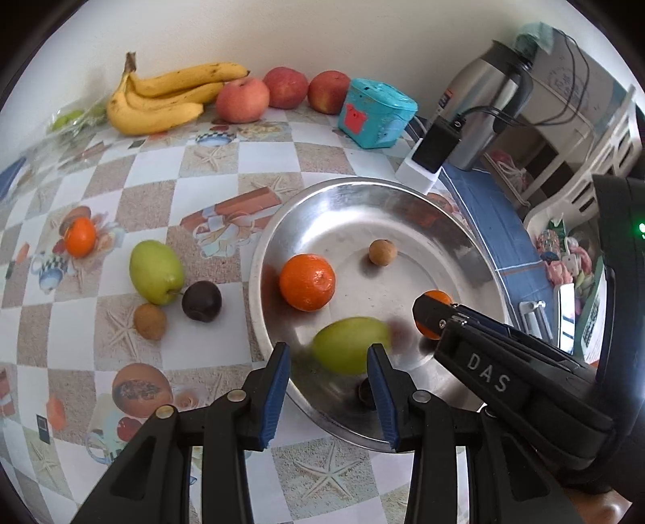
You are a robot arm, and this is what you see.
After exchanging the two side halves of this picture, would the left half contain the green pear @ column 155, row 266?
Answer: No
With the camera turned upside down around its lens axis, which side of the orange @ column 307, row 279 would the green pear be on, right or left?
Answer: Right
